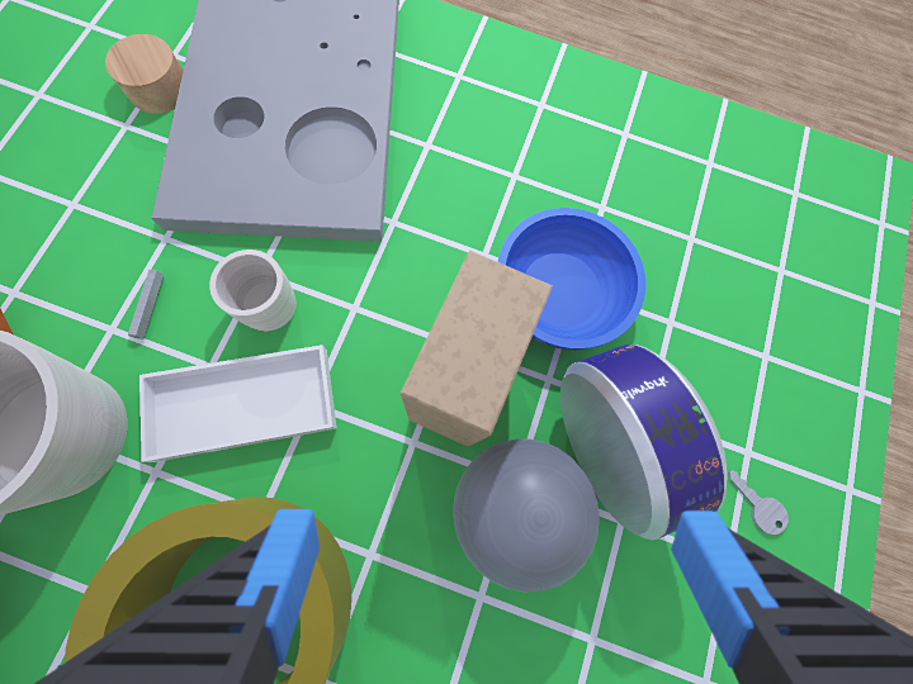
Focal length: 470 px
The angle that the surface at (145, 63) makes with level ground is 0°.
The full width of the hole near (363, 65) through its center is 1 centimetre.
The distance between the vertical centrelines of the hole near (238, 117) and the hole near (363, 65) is 9 centimetres.
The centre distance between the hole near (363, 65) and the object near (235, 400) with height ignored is 22 centimetres.
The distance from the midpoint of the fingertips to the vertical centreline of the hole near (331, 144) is 22 centimetres.
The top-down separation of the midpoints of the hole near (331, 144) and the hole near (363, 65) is 6 centimetres.
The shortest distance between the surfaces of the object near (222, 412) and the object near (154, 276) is 2 centimetres.
